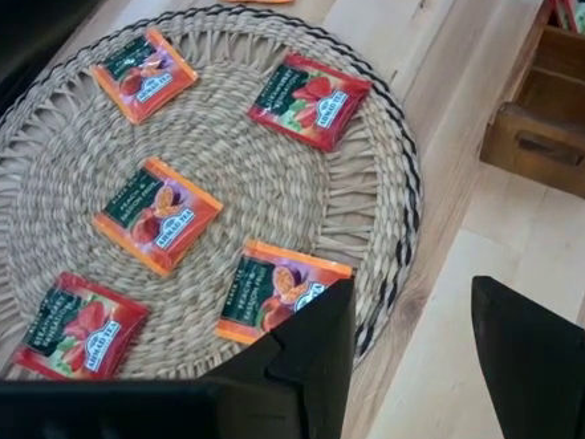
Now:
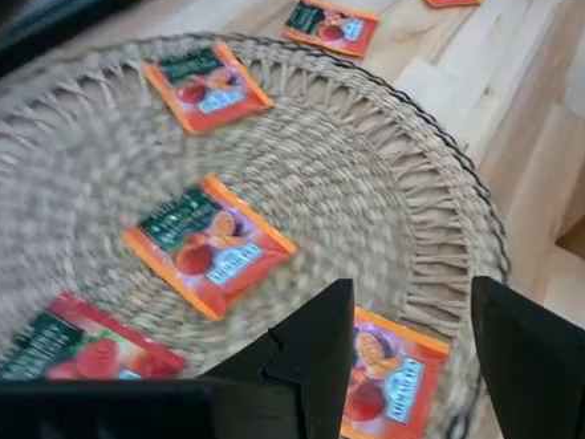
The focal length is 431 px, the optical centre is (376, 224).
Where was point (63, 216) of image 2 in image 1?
[56, 214]
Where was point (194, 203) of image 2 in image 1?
[141, 184]
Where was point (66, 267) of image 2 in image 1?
[65, 252]
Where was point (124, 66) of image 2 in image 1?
[80, 75]
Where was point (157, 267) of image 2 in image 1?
[121, 241]
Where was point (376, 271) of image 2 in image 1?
[293, 211]
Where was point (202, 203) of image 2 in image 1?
[147, 182]
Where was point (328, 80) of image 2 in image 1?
[248, 36]
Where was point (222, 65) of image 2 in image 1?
[154, 50]
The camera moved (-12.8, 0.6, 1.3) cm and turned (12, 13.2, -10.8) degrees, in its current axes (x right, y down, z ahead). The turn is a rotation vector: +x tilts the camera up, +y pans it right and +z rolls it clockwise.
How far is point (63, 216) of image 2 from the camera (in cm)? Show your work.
Match in image 1: (56, 214)
Lens distortion: small
With the camera's turn undone = (56, 214) rotated by (-12, -13.2, 10.8) degrees = (-134, 227)
Disparity in x = -134 − 63 = -197 px
Pixels from centre = -134 − 376 = -510 px
Depth = (focal length × move right − pixels from centre × move ahead) ÷ disparity = (431 × (-12.8) − (-510) × 1.3) ÷ (-197) = (-5516.8 − (-663)) ÷ (-197) = -4853.8 ÷ (-197) = 24.6 cm
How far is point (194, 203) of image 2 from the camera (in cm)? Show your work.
Match in image 1: (141, 184)
Lens distortion: small
With the camera's turn undone = (141, 184) rotated by (-12, -13.2, 10.8) degrees = (0, 214)
Disparity in x = 0 − 194 = -194 px
Pixels from centre = 0 − 376 = -376 px
Depth = (focal length × move right − pixels from centre × move ahead) ÷ disparity = (431 × (-12.8) − (-376) × 1.3) ÷ (-194) = (-5516.8 − (-488.8)) ÷ (-194) = -5028 ÷ (-194) = 25.9 cm
